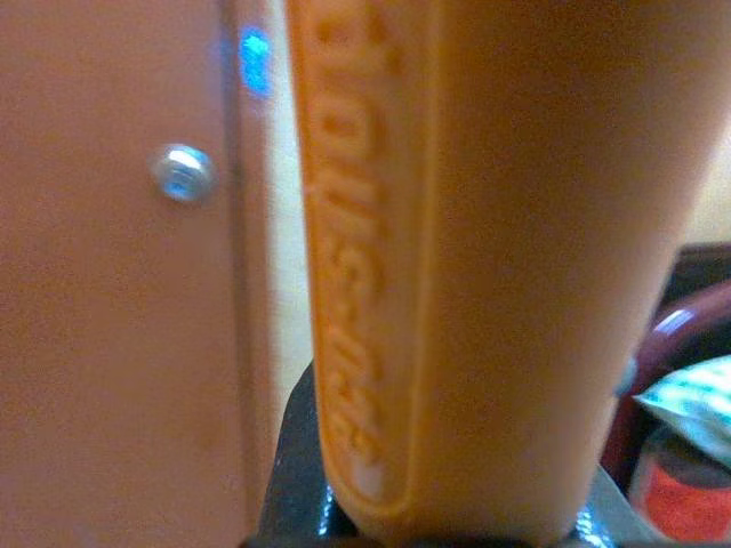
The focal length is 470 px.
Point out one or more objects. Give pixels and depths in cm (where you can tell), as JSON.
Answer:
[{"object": "brown door", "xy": [113, 285]}, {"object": "orange handle", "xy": [457, 262], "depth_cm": 5.1}]

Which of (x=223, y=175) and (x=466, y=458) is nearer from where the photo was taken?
(x=466, y=458)

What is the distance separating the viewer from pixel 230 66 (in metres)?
0.45

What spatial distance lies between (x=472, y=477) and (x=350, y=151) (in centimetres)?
4.7

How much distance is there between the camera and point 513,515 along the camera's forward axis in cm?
6.4

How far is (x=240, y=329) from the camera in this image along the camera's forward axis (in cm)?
54.5

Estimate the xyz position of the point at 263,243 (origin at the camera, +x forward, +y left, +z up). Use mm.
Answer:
(518, 118, 33)

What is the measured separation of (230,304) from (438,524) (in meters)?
0.49

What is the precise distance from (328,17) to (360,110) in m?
0.01

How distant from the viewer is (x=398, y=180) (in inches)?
2.03

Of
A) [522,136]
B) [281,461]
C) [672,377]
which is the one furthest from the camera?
[672,377]

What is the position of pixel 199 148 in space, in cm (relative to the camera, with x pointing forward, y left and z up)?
(46.0, 16.9, 12.4)

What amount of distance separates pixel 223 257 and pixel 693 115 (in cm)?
49.9

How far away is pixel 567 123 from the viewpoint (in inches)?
1.73

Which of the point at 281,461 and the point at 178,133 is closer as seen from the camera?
the point at 281,461

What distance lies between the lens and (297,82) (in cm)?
5.6

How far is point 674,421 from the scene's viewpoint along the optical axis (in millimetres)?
560

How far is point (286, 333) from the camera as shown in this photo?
0.57 metres
